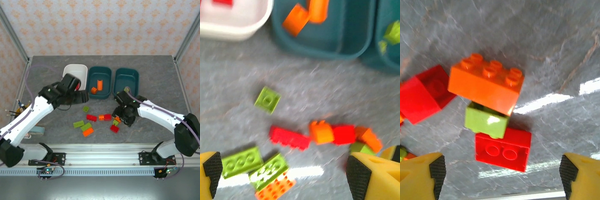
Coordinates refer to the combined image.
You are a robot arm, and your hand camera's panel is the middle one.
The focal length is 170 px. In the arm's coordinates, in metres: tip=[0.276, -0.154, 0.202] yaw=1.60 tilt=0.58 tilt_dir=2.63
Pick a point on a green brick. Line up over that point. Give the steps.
Green brick: pixel (396, 31)
Spot straight below the gripper: (248, 123)
Offset right in the image ≈ 0.295 m
Offset up in the image ≈ 0.174 m
Image right, in the arm's axes = (cos(yaw), sin(yaw)) = (cos(1.60), sin(1.60)) = (-0.029, 1.000)
Image up, in the arm's axes = (-sin(yaw), cos(yaw)) = (-1.000, -0.029)
Move = offset right × image right + offset up × image up = 0.295 × (-0.029, 1.000) + 0.174 × (-1.000, -0.029) = (-0.183, 0.290) m
New position = tip + move = (0.276, -0.154) + (-0.183, 0.290) = (0.093, 0.136) m
Distance to move = √((-0.183)² + 0.290²) = 0.343 m
Already lined up (within 0.02 m)? 0.343 ≥ 0.02, so no
